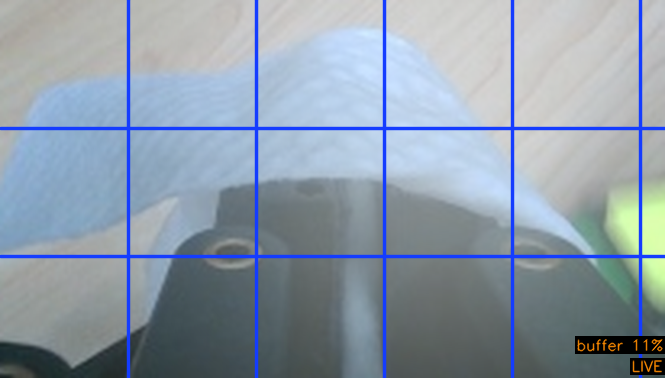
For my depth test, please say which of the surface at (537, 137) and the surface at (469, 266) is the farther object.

the surface at (537, 137)

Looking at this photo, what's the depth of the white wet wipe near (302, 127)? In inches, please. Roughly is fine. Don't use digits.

three inches

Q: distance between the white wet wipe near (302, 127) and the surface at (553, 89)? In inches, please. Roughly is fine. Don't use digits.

eight inches

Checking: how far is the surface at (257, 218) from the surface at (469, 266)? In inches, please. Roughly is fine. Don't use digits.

one inch

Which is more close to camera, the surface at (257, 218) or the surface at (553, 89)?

the surface at (257, 218)

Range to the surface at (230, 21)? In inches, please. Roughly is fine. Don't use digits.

ten inches

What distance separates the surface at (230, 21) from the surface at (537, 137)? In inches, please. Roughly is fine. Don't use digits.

five inches

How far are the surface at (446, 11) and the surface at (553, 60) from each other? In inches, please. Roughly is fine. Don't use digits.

two inches

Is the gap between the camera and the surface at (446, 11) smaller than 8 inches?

no

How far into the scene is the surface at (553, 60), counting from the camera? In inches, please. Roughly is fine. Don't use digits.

eleven inches

